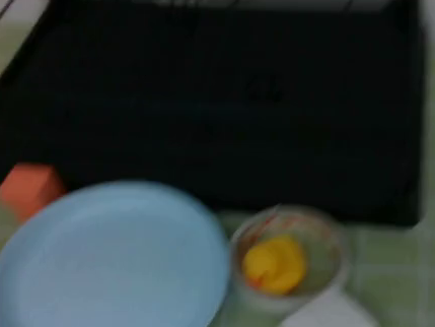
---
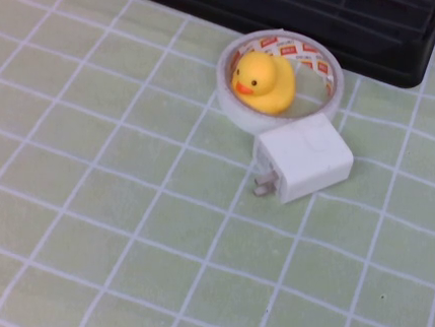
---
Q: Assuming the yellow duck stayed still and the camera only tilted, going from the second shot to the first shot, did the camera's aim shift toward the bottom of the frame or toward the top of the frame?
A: toward the top of the frame
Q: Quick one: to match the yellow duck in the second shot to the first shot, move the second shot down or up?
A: down
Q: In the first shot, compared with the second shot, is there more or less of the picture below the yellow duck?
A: less
